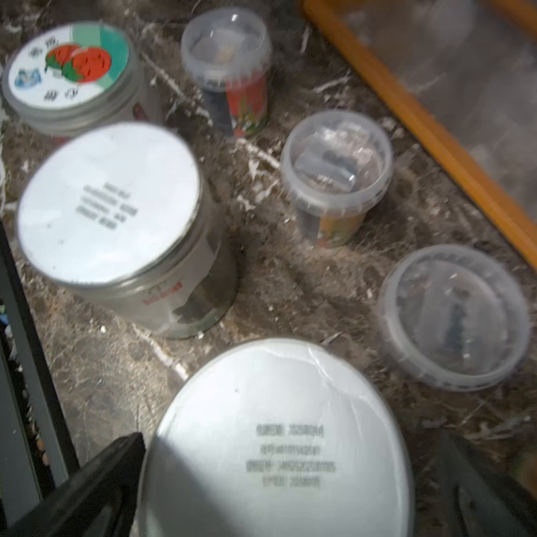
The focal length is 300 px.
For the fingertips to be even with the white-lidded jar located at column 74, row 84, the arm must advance 0.151 m.
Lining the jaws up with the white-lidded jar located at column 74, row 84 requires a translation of 0.133 m left and 0.103 m up.
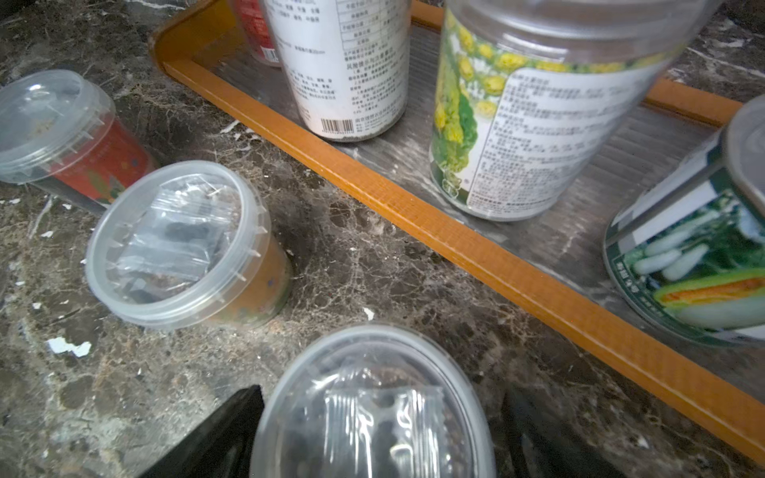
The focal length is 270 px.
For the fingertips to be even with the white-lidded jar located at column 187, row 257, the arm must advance 0.033 m.
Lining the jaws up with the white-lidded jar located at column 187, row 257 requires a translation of 0.080 m left and 0.034 m up.
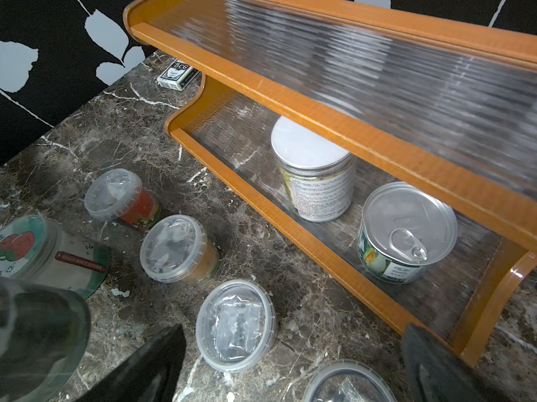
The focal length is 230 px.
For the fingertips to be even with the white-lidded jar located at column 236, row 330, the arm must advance 0.068 m.
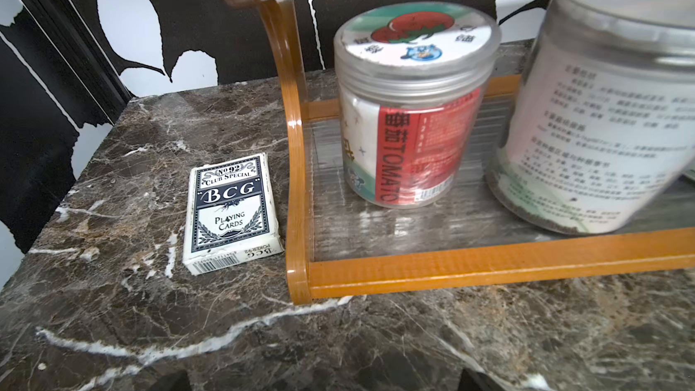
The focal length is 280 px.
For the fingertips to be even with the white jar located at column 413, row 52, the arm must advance 0.089 m.
